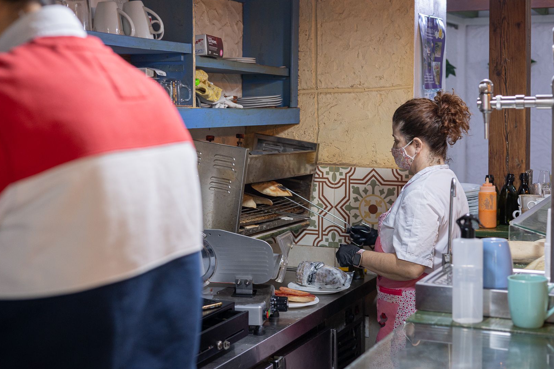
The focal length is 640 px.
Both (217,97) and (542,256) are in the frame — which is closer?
(542,256)

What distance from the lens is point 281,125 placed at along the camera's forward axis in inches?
164

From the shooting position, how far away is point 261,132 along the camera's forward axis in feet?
13.8

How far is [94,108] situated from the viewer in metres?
0.91

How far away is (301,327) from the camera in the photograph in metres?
2.87

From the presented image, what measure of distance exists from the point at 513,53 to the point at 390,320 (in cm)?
217

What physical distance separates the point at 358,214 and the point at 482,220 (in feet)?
2.41

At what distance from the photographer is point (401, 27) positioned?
3.75 metres

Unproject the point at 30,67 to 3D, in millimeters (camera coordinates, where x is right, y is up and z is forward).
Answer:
(-340, 161, 876)

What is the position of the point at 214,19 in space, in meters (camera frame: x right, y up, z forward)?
(-0.37, 0.98, 3.77)

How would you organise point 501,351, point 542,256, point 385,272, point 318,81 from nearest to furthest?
point 501,351 → point 542,256 → point 385,272 → point 318,81

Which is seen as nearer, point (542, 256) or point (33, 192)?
point (33, 192)

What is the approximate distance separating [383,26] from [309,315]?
1835 mm

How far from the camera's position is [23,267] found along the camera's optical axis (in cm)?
86

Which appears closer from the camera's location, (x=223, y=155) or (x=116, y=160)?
(x=116, y=160)

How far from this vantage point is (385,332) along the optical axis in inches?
119

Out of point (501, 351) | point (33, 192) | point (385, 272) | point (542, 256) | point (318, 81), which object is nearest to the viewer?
point (33, 192)

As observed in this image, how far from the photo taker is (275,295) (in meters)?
3.06

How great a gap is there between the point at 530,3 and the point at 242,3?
75.9 inches

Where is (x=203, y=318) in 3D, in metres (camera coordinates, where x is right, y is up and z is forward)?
(-0.27, -0.48, 2.29)

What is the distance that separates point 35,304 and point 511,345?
1.19 m

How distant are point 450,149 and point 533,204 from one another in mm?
4903

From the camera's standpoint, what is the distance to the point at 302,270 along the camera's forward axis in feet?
11.1
